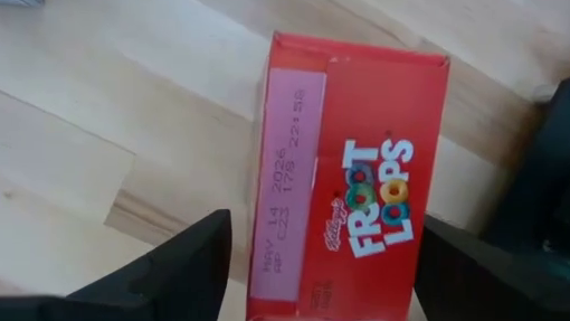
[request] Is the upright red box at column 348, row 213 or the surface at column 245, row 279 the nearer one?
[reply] The upright red box at column 348, row 213
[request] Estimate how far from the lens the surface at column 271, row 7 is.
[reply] 200 millimetres
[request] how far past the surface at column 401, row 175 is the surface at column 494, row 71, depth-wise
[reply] 132 millimetres
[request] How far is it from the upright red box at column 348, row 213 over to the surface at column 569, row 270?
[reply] 192 millimetres
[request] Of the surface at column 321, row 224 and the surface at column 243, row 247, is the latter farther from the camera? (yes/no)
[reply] Yes
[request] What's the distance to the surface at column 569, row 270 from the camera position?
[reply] 201 millimetres
